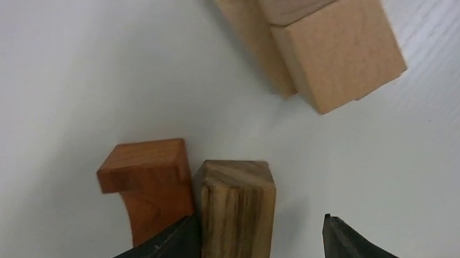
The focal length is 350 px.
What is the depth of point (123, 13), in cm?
13.1
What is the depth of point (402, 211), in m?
0.190
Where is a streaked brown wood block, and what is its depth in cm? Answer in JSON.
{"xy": [238, 189], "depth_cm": 13.8}
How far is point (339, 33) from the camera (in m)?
0.106
